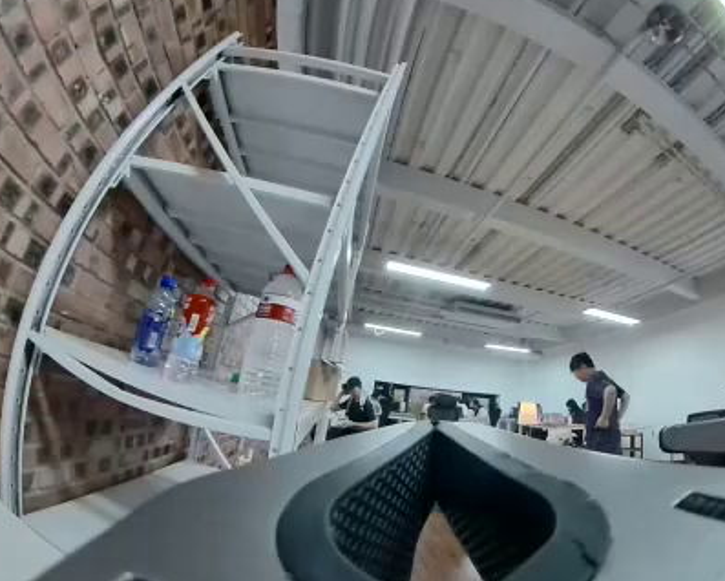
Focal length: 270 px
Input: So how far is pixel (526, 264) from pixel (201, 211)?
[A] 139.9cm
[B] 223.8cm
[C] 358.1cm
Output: C
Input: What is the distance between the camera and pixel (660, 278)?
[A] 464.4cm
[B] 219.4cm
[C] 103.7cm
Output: B
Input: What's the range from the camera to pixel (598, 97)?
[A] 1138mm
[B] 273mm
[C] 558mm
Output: A
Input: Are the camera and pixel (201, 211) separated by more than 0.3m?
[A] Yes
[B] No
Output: A
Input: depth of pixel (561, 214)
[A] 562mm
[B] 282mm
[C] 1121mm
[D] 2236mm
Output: D
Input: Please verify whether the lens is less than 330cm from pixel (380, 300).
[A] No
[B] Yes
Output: A
